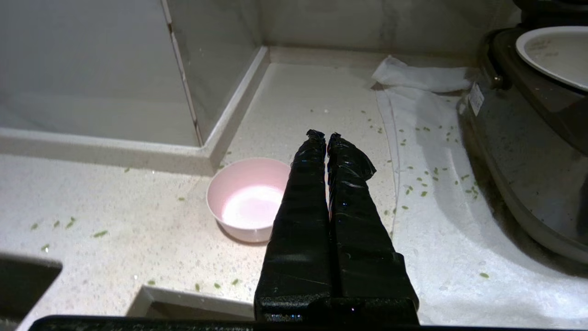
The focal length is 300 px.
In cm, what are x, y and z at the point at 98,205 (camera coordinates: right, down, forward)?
(-27.6, 4.7, 41.9)

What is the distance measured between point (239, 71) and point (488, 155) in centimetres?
44.3

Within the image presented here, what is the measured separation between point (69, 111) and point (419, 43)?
2.314 ft

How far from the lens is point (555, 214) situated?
1.041ft

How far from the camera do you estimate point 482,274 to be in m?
0.347

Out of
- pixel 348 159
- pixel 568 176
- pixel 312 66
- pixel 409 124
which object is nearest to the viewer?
pixel 348 159

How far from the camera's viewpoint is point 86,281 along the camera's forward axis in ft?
1.120

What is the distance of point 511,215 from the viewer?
405 millimetres

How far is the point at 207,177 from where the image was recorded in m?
0.454

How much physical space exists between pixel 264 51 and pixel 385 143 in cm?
38.5

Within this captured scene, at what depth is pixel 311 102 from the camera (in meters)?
0.626

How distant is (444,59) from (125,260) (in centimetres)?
75.5

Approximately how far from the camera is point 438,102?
2.003ft

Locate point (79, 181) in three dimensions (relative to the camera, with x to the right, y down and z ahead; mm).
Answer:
(-325, 15, 449)

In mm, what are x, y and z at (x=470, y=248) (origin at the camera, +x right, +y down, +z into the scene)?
(222, 96, 373)

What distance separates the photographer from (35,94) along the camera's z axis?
16.56 inches

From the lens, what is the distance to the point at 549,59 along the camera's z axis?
18.00 inches

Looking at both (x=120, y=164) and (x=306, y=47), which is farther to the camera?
(x=306, y=47)

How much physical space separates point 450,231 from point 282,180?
0.234m

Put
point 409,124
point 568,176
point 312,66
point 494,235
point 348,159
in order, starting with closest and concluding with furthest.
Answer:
point 348,159
point 568,176
point 494,235
point 409,124
point 312,66

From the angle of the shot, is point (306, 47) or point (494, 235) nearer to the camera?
point (494, 235)

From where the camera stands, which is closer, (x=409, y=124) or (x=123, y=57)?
(x=123, y=57)

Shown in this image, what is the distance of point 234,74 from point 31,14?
0.930 feet
